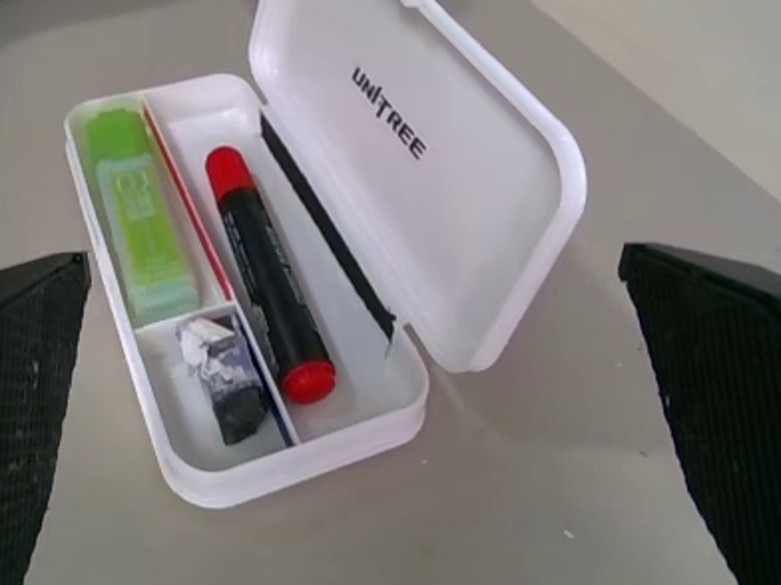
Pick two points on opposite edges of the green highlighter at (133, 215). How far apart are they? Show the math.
Real size ~ 2.2 cm
Endpoints: (108, 223), (165, 206)
Size in the image = sqrt((165 - 108)**2 + (223 - 206)**2) = 59 px
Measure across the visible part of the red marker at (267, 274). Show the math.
Real size ~ 1.7 cm
Endpoints: (246, 284), (290, 265)
Size in the image = sqrt((290 - 246)**2 + (284 - 265)**2) = 48 px
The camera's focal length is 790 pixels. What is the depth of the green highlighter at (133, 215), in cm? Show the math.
Depth = focal length * real size / size in the image = 790 * 2.2 / 59 = 29.5 cm
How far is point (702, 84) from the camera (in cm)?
39.0
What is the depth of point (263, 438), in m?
0.243
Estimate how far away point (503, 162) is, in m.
0.218
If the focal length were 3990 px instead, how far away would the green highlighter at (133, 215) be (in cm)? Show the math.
Depth = focal length * real size / size in the image = 3990 * 2.2 / 59 = 148.8 cm
